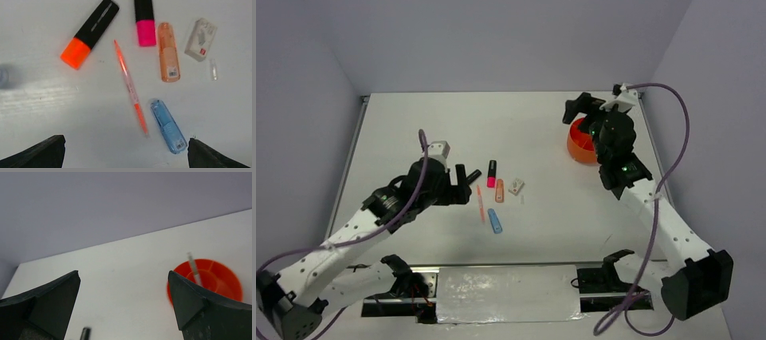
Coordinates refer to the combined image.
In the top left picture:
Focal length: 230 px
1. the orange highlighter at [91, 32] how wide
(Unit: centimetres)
2.6 cm.
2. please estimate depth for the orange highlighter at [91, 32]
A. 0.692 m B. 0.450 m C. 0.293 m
C.
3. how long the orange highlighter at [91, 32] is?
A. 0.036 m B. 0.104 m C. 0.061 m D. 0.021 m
B.
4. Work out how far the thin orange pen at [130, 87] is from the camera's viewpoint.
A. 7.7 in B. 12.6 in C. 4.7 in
B.
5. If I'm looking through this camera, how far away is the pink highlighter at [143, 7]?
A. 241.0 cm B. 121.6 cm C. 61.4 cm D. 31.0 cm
D.
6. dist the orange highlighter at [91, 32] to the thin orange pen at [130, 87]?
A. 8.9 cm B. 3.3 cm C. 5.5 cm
A.
